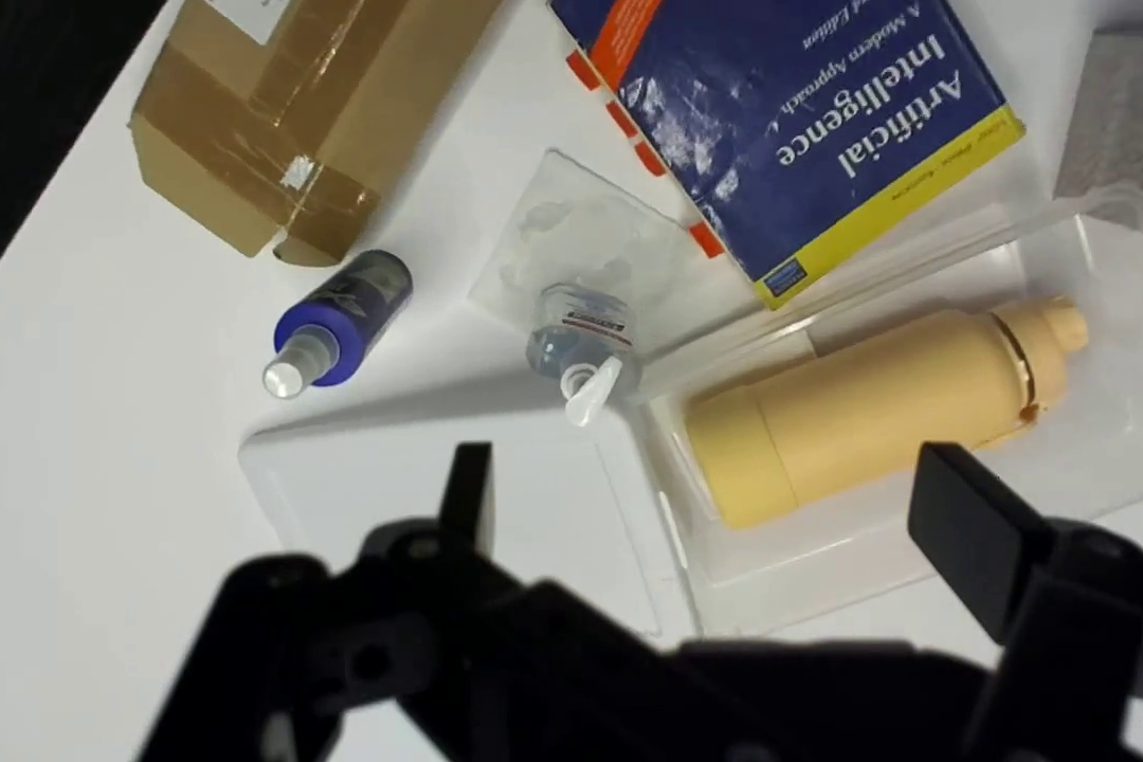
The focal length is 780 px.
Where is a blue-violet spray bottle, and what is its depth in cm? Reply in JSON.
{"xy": [342, 316], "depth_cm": 43.1}
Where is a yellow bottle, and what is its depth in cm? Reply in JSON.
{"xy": [865, 406], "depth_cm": 50.6}
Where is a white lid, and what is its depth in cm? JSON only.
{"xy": [548, 511], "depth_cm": 51.2}
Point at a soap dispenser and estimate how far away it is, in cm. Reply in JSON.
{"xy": [587, 337], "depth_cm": 45.6}
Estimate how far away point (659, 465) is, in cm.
59.2
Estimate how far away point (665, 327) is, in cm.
56.8
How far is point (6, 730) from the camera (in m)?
0.747
